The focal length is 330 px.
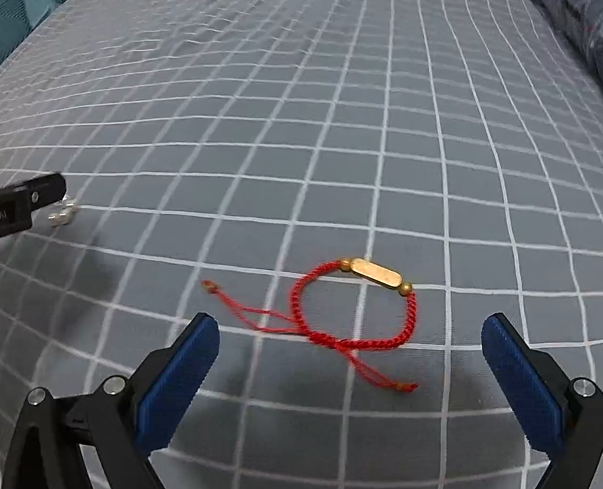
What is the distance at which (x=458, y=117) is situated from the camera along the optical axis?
0.267 m

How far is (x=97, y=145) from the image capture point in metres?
0.274

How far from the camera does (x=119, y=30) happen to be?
1.555 ft

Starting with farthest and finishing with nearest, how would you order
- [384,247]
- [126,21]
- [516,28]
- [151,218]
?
[126,21], [516,28], [151,218], [384,247]

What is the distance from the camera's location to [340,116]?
27.1cm

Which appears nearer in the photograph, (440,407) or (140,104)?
(440,407)

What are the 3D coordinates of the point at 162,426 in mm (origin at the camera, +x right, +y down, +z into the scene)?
(-38, 47, 70)

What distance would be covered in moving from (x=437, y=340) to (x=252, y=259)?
0.376ft

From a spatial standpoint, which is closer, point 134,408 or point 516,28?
point 134,408

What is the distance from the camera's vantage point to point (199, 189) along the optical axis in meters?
0.228

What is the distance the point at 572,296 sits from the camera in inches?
6.17

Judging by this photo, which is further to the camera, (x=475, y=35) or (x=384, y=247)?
(x=475, y=35)

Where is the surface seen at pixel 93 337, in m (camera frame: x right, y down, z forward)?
(-0.132, 0.058, 0.168)

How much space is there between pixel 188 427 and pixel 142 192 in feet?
0.565

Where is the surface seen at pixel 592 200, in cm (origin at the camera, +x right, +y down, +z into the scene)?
(25.2, -3.6, 19.9)

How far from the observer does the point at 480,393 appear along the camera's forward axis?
0.139 m

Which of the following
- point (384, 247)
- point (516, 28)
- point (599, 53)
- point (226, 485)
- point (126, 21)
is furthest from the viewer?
point (126, 21)

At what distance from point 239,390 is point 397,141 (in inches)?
8.51

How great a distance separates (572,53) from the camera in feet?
1.231

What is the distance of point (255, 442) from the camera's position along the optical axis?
0.452ft

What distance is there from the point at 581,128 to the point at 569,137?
46 mm

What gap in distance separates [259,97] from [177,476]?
0.310m

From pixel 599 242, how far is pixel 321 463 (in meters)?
0.249
